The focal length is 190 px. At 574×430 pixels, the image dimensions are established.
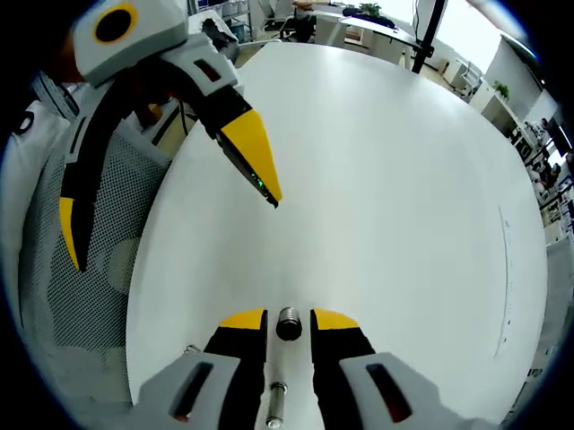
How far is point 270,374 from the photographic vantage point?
0.430 ft

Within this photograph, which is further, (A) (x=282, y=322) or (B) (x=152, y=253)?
(B) (x=152, y=253)

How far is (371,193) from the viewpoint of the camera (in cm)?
19.4

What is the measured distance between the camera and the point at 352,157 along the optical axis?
21.0cm

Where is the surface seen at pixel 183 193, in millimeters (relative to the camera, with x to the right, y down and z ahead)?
(-123, -33, 192)

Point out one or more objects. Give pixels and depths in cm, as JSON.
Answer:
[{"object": "small coiled grey metal spring", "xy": [287, 325], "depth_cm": 10.1}]

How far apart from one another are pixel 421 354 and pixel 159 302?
0.939 ft

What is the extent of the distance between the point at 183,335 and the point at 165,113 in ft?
5.681

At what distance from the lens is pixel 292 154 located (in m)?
0.210

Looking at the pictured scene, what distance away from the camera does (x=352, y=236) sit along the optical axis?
0.582ft

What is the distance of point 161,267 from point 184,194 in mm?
85

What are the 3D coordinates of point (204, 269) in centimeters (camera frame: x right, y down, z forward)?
(-8.2, 4.5, 16.5)

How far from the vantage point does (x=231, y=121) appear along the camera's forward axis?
0.082 metres

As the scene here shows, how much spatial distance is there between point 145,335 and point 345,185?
0.281m

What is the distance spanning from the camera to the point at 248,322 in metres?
0.085

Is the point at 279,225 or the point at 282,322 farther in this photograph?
the point at 279,225

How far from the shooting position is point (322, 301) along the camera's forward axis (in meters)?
0.157

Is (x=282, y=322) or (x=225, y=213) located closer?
(x=282, y=322)
